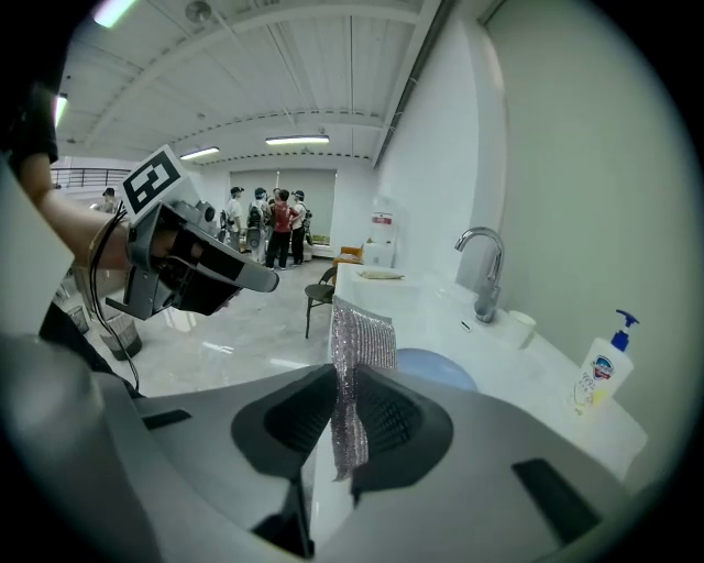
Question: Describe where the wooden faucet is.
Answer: The faucet is shiny metal, not wooden; it's on the right, by the sink.

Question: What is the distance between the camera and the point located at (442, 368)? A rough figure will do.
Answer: Somewhere near 40 cm.

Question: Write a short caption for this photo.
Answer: Gripper holding a sparkly cloth beside a sink

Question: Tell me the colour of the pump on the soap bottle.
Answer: The pump on the bottle is blue.

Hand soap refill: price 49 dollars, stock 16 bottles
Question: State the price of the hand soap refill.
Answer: The hand soap refill costs 49 dollars.

